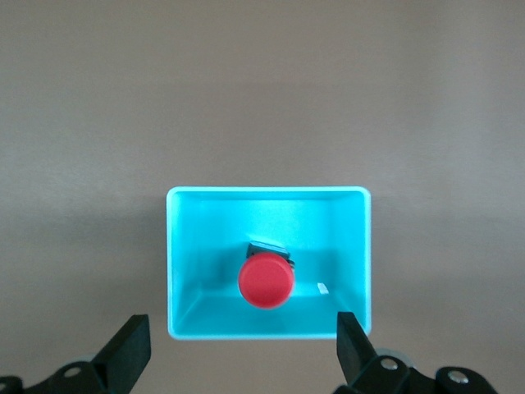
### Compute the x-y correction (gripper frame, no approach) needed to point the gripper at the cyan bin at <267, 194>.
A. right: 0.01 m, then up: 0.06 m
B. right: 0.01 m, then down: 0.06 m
A

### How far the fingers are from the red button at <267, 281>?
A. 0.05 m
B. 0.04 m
A

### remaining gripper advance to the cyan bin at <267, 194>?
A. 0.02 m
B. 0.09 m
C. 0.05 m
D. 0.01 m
B

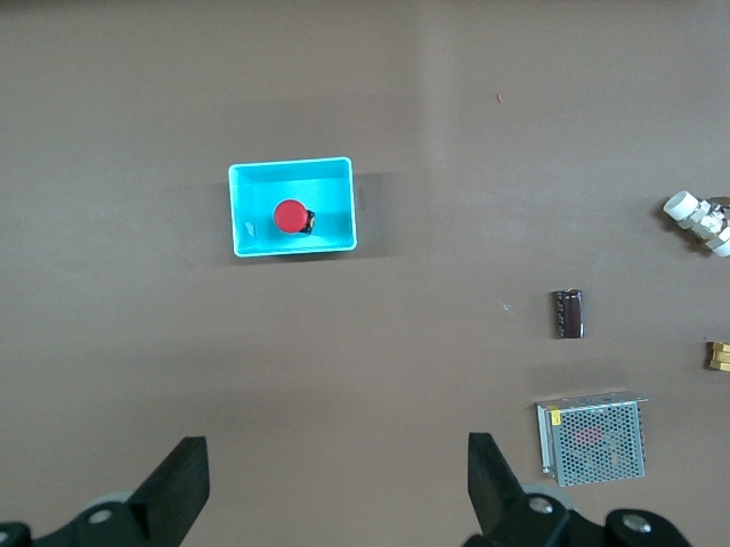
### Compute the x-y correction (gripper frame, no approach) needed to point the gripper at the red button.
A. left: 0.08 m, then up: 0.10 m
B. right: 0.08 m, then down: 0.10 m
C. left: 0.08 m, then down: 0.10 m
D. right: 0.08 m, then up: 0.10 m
A

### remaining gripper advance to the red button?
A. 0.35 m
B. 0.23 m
A

